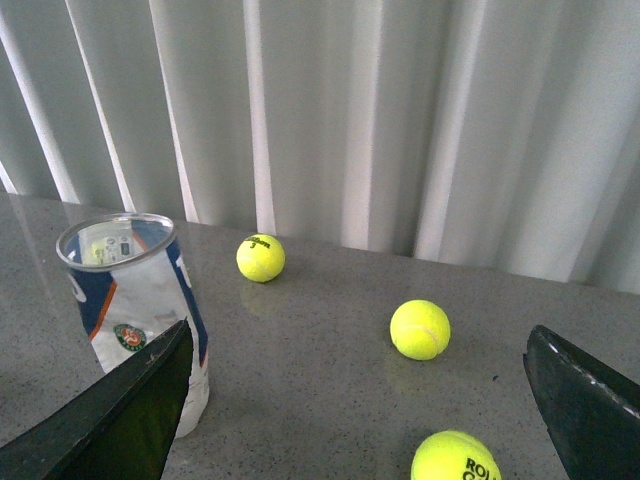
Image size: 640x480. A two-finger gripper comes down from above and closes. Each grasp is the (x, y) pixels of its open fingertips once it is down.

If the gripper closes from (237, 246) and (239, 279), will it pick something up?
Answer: No

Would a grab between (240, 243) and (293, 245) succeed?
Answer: No

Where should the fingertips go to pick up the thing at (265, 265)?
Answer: [[231, 261], [289, 254]]

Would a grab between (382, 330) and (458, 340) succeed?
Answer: Yes

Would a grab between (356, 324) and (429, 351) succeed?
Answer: No

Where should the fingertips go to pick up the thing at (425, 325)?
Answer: [[382, 331], [458, 337]]

